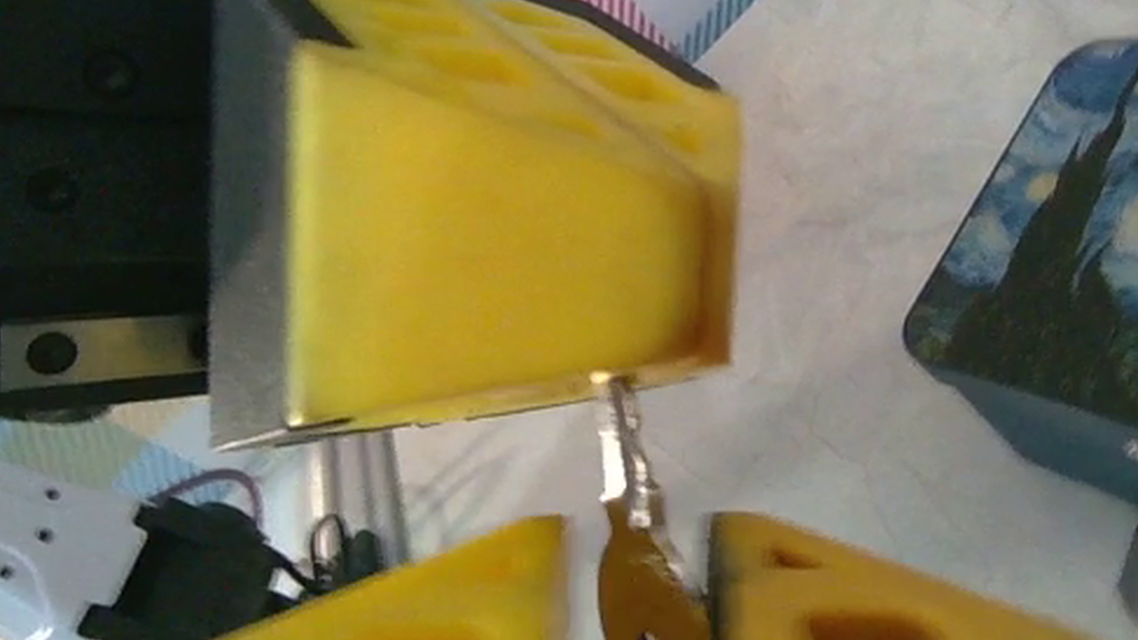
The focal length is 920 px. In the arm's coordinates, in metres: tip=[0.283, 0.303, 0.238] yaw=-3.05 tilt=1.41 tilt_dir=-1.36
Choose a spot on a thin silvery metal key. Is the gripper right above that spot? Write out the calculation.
Thin silvery metal key: pixel (648, 601)
Going straight down, the gripper lands at: (639, 566)
Gap right in the picture ≈ 0.004 m
Gap up in the picture ≈ -0.007 m
Picture right, in the arm's axes = (cos(yaw), sin(yaw)) = (cos(-3.05), sin(-3.05)) = (-0.996, -0.091)
Picture up, in the arm's axes = (-sin(yaw), cos(yaw)) = (0.091, -0.996)
Move = gap right * picture right + gap up * picture up = 0.004 * (-0.996, -0.091) + (-0.007) * (0.091, -0.996) = (-0.005, 0.007) m
Target = tip + move = (0.283, 0.303) + (-0.005, 0.007) = (0.278, 0.310) m
Length of the move = sqrt((-0.005)^2 + 0.007^2) = 0.009 m
Lined up (within 0.02 m)? 0.009 < 0.02, so yes
